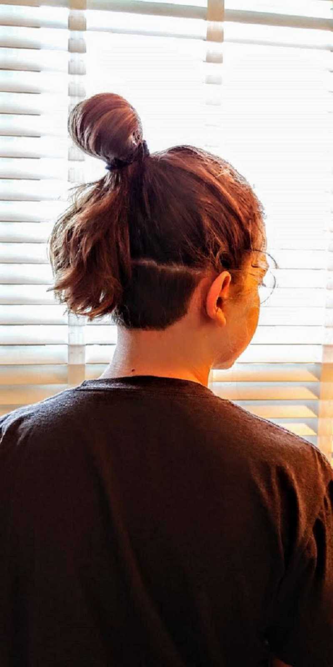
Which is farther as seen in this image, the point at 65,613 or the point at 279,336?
the point at 279,336

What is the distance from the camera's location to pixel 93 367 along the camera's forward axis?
1.13m

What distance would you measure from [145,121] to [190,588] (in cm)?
74

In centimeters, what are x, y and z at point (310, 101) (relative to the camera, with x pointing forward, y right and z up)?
(111, 26, 41)

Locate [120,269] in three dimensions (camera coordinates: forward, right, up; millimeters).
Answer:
(660, -49, 68)

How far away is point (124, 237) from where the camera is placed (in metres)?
0.65

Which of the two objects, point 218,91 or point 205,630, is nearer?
point 205,630

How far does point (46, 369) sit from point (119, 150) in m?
0.56

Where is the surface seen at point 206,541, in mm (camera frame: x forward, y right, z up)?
(619, 40, -205)

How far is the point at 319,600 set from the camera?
0.64m

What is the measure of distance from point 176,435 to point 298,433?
2.11ft

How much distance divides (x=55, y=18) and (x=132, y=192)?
534 millimetres

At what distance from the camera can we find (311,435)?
1.21 metres

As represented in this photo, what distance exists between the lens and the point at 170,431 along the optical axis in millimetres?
619

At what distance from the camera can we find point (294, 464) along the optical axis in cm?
64

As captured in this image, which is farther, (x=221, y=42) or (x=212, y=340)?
(x=221, y=42)

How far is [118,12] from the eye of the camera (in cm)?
104

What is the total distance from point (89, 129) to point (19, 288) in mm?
484

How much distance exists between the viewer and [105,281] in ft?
2.20

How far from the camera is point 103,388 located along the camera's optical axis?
65 cm
